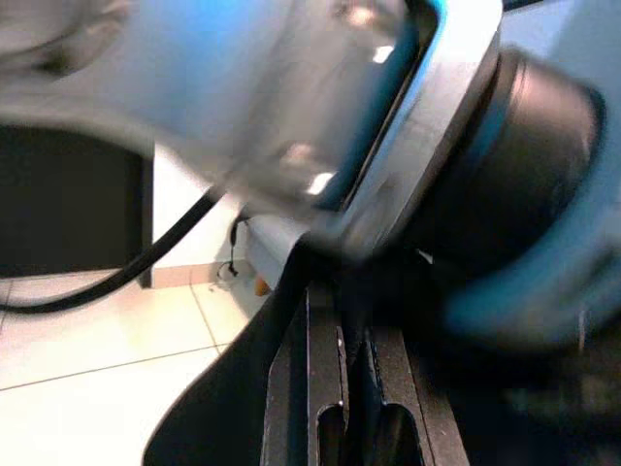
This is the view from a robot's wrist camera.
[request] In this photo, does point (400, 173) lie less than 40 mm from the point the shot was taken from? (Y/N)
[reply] N
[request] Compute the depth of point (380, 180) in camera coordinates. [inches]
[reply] The depth of point (380, 180) is 2.9 in.
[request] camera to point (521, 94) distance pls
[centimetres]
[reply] From the lens, point (521, 94) is about 7.2 cm away.
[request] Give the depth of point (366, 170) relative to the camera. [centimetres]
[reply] The distance between the lens and point (366, 170) is 7.5 cm.
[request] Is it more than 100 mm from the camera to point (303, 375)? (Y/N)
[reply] N
